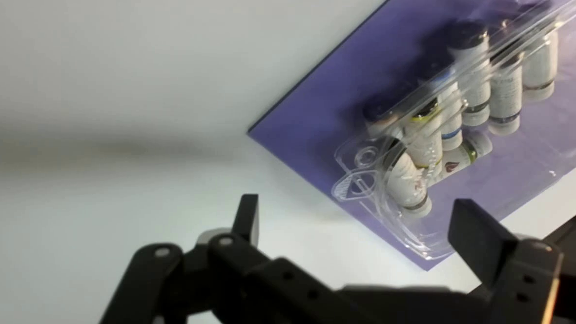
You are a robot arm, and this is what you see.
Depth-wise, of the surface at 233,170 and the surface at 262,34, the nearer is the surface at 262,34.
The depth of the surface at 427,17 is 8.9 in.
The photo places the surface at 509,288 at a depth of 3.5 in.
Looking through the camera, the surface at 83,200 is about 9.3 in away.
